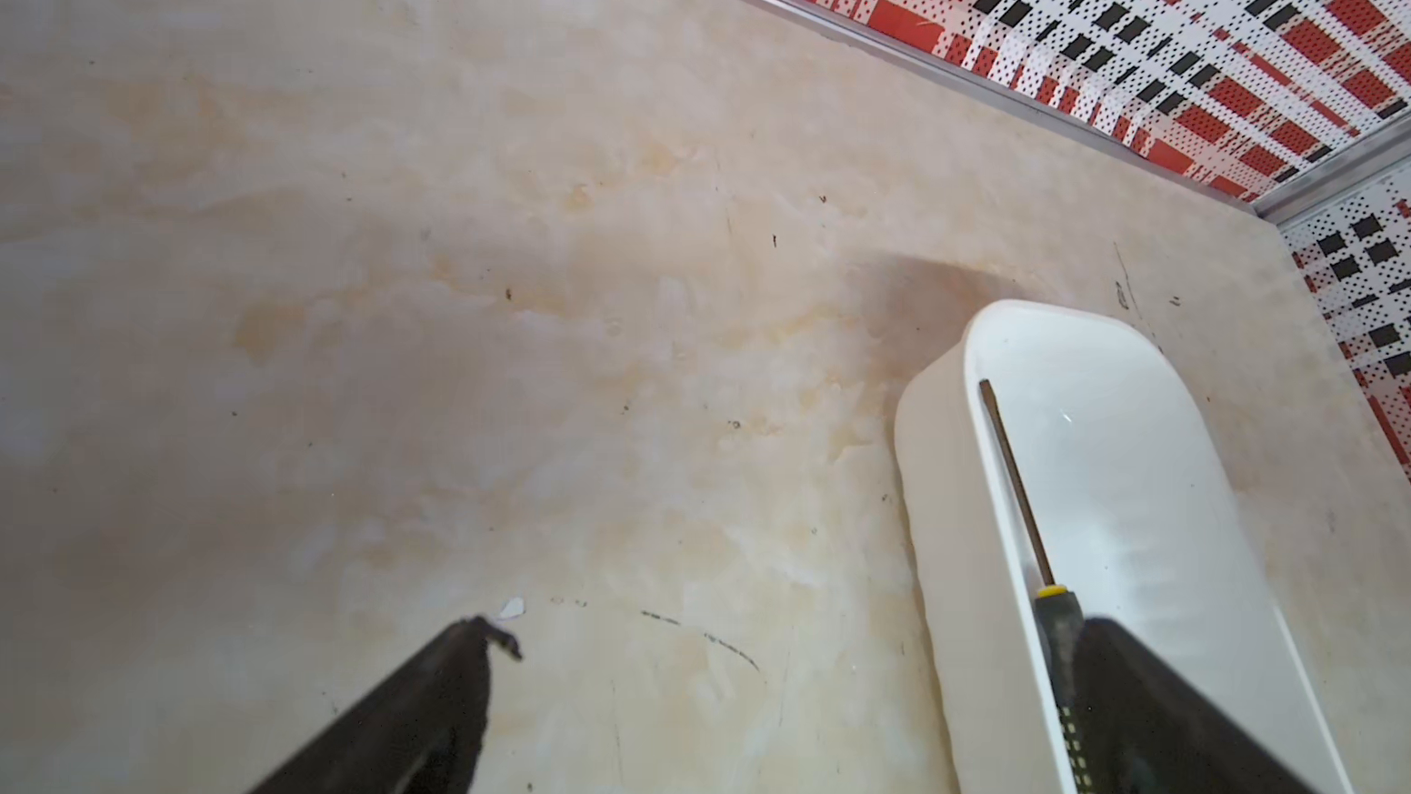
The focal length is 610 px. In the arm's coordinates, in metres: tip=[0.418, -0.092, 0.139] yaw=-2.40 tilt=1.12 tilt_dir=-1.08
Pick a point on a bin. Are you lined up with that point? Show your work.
Bin: pixel (926, 486)
Where the gripper would land, going straight down: (585, 696)
Offset right in the picture ~ 0.126 m
Offset up in the picture ~ 0.073 m
Picture right, in the arm's axes = (cos(yaw), sin(yaw)) = (cos(-2.40), sin(-2.40)) = (-0.737, -0.675)
Picture up, in the arm's axes = (-sin(yaw), cos(yaw)) = (0.675, -0.737)
Move = offset right * picture right + offset up * picture up = 0.126 * (-0.737, -0.675) + 0.073 * (0.675, -0.737) = (-0.044, -0.139) m
Goal = tip + move = (0.418, -0.092) + (-0.044, -0.139) = (0.374, -0.231) m
Length of the move = sqrt((-0.044)**2 + (-0.139)**2) = 0.146 m
Lined up (within 0.02 m)? 0.146 >= 0.02, so no
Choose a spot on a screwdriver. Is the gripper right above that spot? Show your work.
Screwdriver: pixel (1020, 486)
Where the gripper would land, going straight down: (585, 696)
Offset right in the picture ~ 0.202 m
Offset up in the picture ~ 0.089 m
Picture right, in the arm's axes = (cos(yaw), sin(yaw)) = (cos(-2.40), sin(-2.40)) = (-0.737, -0.675)
Picture up, in the arm's axes = (-sin(yaw), cos(yaw)) = (0.675, -0.737)
Move = offset right * picture right + offset up * picture up = 0.202 * (-0.737, -0.675) + 0.089 * (0.675, -0.737) = (-0.089, -0.202) m
Goal = tip + move = (0.418, -0.092) + (-0.089, -0.202) = (0.329, -0.294) m
Length of the move = sqrt((-0.089)**2 + (-0.202)**2) = 0.221 m
Lined up (within 0.02 m)? 0.221 >= 0.02, so no
